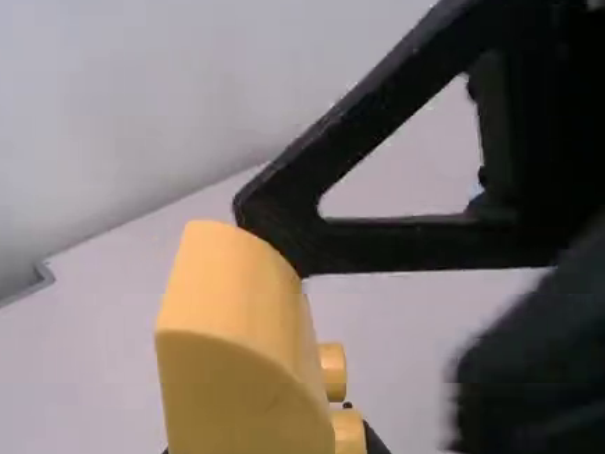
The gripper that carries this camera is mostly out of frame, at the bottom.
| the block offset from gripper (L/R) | left 0.4 cm |
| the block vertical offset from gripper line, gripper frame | up 3.1 cm |
